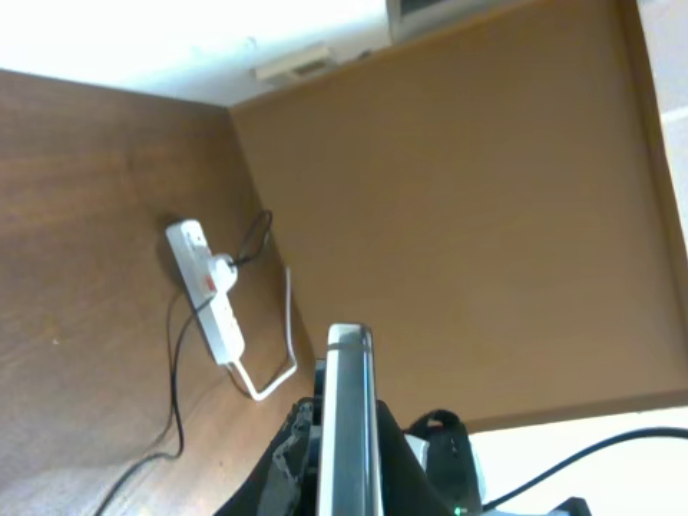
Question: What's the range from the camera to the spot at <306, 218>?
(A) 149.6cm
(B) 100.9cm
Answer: B

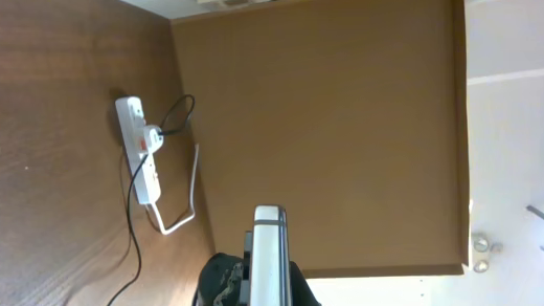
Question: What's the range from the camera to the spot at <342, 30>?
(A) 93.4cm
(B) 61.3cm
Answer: A

